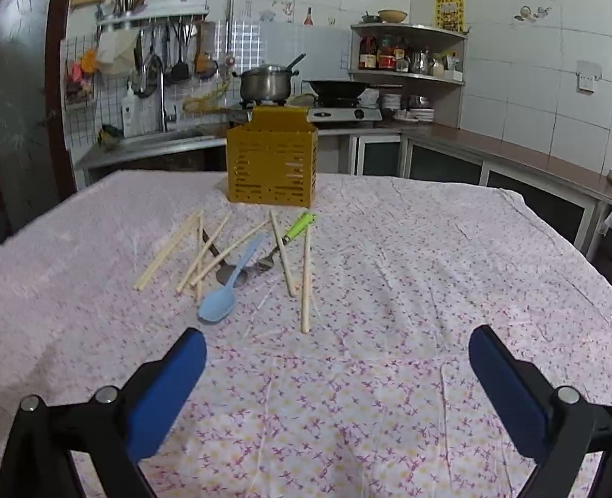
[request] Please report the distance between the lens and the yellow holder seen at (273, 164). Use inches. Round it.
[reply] Approximately 21 in.
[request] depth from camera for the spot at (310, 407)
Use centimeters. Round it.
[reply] The camera is 21 cm from the spot at (310, 407).
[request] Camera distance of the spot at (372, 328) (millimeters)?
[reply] I'd say 290 mm.
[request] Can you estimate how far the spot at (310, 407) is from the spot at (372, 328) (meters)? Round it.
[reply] Somewhere around 0.11 m.
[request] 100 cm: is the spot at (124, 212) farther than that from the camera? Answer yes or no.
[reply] no
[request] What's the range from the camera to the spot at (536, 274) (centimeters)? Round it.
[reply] 35 cm or so.
